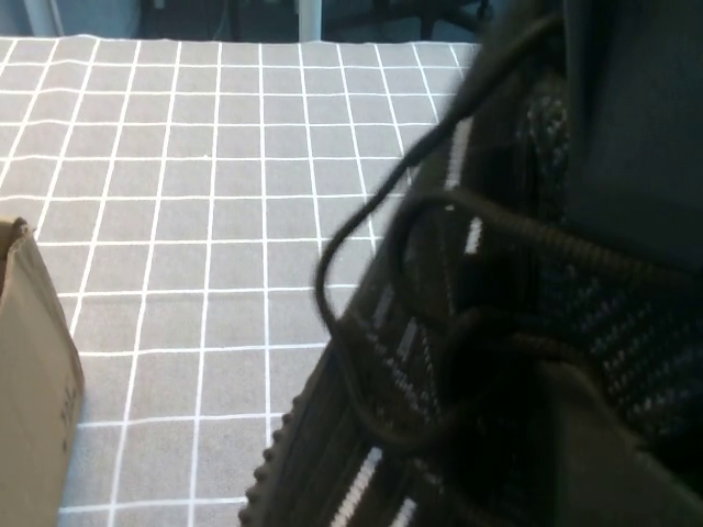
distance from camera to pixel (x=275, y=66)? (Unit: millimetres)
Approximately 640 mm.
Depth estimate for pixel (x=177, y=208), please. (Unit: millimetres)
Approximately 492 mm.
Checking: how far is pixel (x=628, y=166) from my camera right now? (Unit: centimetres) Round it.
Approximately 9 cm.
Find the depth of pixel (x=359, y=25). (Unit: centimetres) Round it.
Approximately 203 cm.
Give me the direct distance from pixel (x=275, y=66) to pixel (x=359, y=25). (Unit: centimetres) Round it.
Approximately 151 cm.
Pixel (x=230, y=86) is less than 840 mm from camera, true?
Yes.
